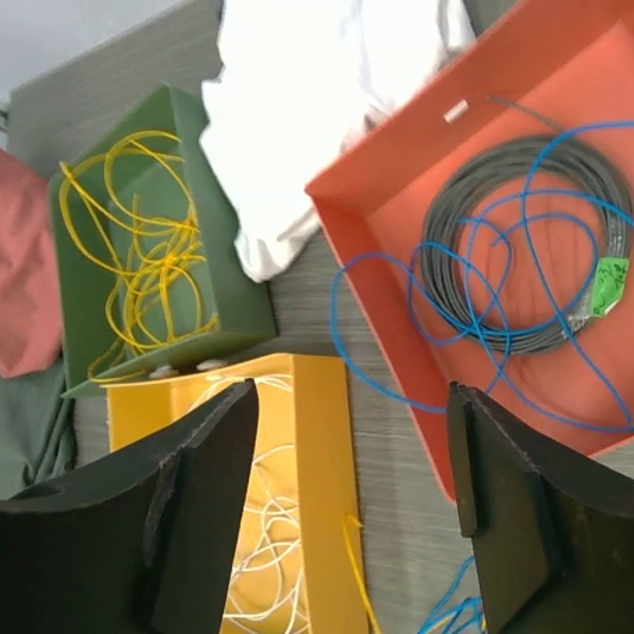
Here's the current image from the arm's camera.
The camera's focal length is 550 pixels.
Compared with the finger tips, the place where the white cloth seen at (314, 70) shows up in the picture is higher.
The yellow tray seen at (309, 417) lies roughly 0.178 meters from the fingertips.
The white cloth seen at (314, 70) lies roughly 0.238 meters from the fingertips.
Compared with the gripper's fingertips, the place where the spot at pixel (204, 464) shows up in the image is lower.
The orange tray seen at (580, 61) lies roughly 0.249 meters from the fingertips.
